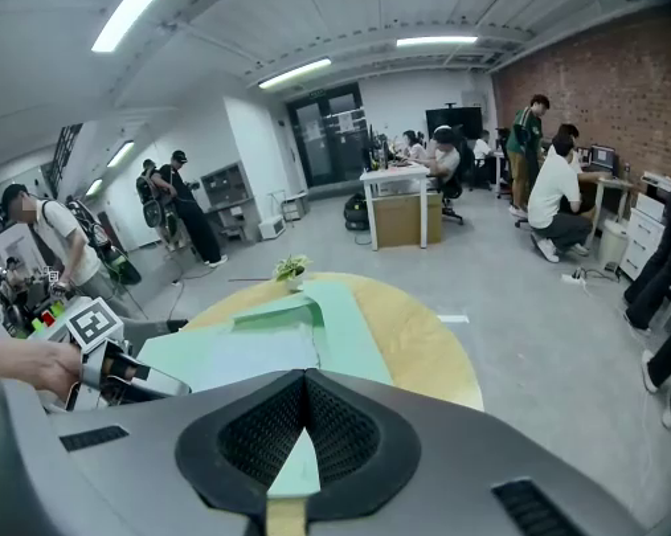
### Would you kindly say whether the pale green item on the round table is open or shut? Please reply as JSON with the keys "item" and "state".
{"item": "pale green folder", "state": "open"}

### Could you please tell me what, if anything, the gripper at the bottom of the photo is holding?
The gripper at the bottom doesn't appear to be holding anything.

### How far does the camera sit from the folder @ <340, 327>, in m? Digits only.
0.30

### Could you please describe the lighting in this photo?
The room is brightly and fairly evenly lit, with long white lights on the ceiling.

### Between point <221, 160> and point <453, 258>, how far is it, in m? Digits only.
3.50

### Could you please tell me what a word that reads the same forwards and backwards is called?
It is called a palindrome.

